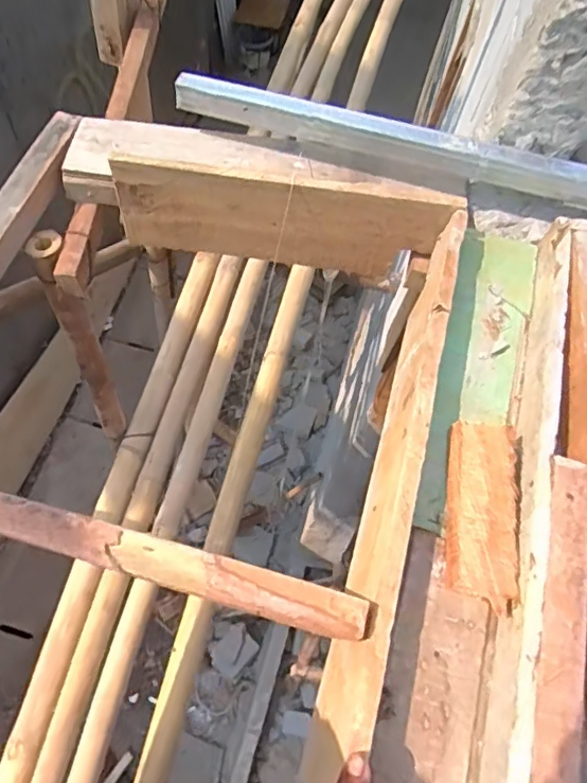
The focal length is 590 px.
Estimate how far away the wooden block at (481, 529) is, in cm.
59.7
